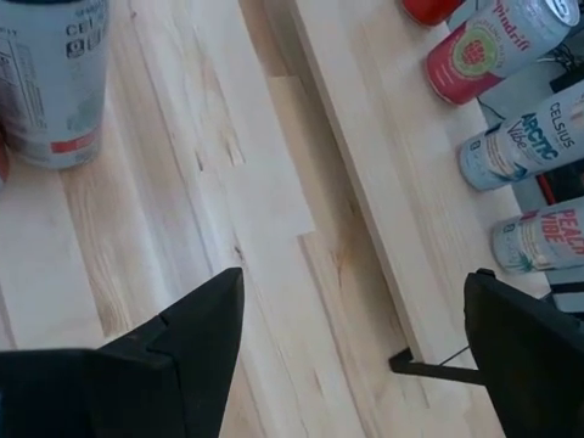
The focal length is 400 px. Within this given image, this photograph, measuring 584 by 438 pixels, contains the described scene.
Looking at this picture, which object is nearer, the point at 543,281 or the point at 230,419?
the point at 230,419

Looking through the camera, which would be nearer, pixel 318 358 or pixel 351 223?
pixel 318 358

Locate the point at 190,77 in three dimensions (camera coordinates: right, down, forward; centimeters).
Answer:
(-8.3, -11.7, 33.4)

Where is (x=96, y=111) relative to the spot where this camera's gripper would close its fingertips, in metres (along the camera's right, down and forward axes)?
(-0.121, -0.076, 0.106)

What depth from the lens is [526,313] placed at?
74 mm

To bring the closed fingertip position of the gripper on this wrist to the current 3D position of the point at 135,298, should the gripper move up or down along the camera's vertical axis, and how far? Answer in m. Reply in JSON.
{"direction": "down", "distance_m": 0.034}

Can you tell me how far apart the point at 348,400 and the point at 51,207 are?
25.7 centimetres

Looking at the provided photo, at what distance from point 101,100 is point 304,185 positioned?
0.182m

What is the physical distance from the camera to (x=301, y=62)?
38.8 centimetres

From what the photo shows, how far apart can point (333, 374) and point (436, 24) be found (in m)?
0.367

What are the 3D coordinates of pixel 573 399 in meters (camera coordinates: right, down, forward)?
(0.048, 0.031, 0.062)

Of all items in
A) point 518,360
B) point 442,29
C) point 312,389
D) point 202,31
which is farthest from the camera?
point 442,29

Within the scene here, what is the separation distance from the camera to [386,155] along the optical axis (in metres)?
0.341

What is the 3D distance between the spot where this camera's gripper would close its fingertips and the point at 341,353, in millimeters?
233

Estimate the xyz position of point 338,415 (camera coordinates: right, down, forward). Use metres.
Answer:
(0.037, 0.156, 0.306)

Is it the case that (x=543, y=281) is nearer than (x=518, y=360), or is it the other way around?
(x=518, y=360)

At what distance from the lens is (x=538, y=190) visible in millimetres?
1906

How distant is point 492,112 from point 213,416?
2.296m

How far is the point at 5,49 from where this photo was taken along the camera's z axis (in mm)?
152

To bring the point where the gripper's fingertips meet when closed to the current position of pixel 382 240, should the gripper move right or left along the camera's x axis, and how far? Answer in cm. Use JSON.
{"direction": "right", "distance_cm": 5.4}

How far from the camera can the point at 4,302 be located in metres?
0.242

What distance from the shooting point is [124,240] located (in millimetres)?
278

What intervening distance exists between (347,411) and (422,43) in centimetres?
36.6

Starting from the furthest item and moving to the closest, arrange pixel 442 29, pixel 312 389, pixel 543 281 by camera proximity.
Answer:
pixel 442 29 → pixel 543 281 → pixel 312 389

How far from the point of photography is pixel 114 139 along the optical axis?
294mm

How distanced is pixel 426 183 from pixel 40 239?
0.300 m

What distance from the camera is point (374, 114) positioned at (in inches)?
13.74
